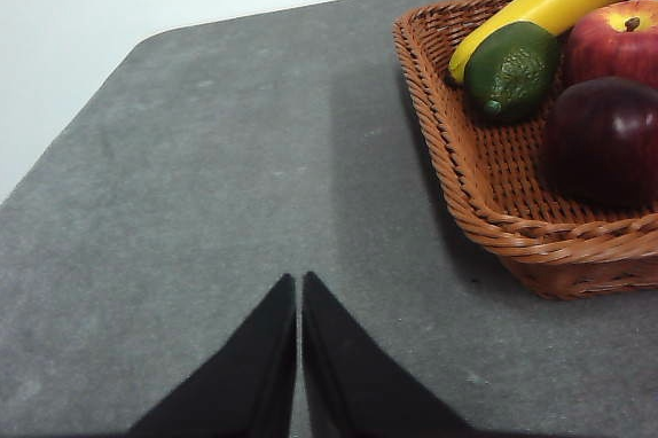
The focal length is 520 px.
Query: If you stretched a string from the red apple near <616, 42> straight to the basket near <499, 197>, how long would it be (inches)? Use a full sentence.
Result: The vector from the red apple near <616, 42> to the basket near <499, 197> has a length of 4 in.
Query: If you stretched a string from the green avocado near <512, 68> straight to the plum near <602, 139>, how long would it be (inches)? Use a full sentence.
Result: The vector from the green avocado near <512, 68> to the plum near <602, 139> has a length of 4 in.
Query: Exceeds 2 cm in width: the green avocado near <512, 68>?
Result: Yes.
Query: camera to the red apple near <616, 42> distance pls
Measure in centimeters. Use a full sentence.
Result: Seen from the camera, the red apple near <616, 42> lies at a depth of 29 cm.
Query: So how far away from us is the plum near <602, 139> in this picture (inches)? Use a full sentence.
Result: Looking through the camera, the plum near <602, 139> is about 10 in away.
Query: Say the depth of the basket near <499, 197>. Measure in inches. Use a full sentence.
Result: The basket near <499, 197> is at a depth of 12 in.
